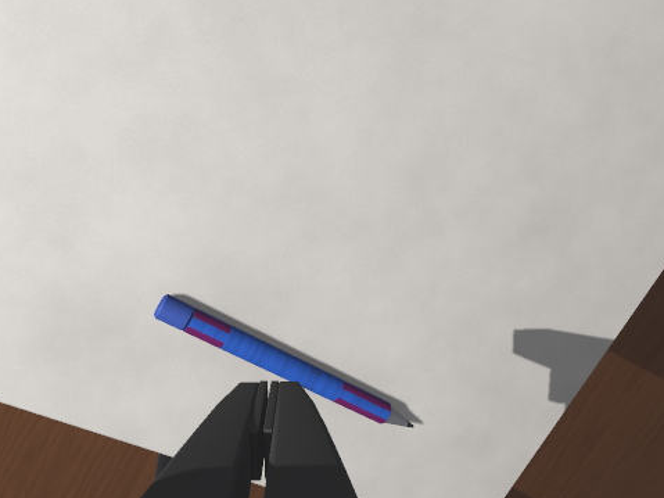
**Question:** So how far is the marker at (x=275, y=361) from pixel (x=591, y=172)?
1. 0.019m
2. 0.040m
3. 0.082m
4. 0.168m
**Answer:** 4

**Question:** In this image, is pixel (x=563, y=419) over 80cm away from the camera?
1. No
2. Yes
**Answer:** 2

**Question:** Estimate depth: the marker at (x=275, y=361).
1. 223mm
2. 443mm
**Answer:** 1

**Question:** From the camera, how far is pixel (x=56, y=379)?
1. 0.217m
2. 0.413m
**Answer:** 1

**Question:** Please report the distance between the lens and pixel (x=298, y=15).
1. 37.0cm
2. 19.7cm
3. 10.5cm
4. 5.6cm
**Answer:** 2

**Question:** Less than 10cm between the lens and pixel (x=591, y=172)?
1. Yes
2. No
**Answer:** 2

